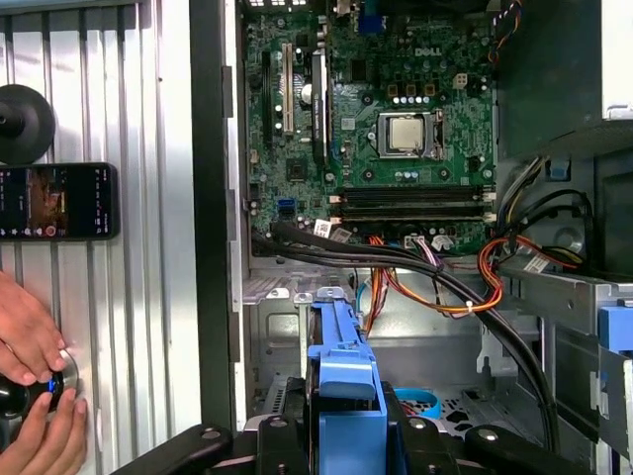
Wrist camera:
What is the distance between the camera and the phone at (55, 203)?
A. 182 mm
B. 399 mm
B.
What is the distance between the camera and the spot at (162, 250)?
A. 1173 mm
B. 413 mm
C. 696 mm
B.
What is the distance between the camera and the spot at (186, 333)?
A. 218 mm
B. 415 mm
B.
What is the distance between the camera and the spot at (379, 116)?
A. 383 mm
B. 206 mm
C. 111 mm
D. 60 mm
A.
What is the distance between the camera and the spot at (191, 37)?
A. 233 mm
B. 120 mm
A.
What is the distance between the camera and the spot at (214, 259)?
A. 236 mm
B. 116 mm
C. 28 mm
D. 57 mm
A.
